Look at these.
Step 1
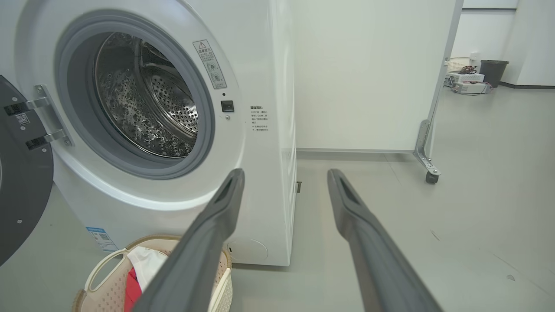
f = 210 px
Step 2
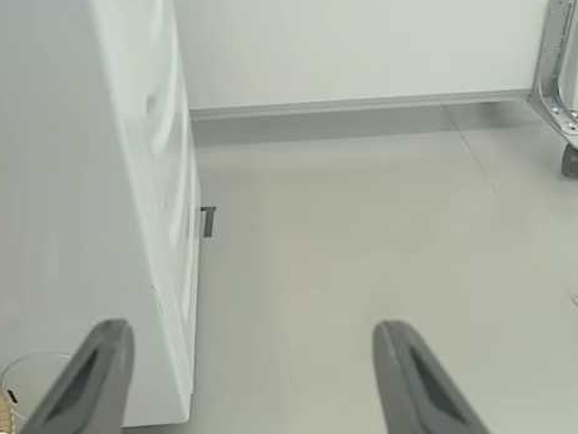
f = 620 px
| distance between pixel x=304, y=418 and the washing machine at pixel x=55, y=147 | 35cm |
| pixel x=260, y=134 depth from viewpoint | 111cm |
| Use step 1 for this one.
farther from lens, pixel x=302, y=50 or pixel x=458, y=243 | Pixel x=302, y=50 |
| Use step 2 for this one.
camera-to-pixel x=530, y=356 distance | 65cm |
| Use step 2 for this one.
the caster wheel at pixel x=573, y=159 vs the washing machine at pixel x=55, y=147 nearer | The washing machine |
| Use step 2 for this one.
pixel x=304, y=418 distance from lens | 58cm |
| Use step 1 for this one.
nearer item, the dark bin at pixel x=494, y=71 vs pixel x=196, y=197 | Pixel x=196, y=197 |
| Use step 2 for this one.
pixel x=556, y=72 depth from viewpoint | 102cm |
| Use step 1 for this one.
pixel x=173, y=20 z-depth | 31cm |
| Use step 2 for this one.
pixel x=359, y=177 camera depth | 97cm |
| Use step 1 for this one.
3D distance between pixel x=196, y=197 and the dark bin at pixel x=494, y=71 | 316cm |
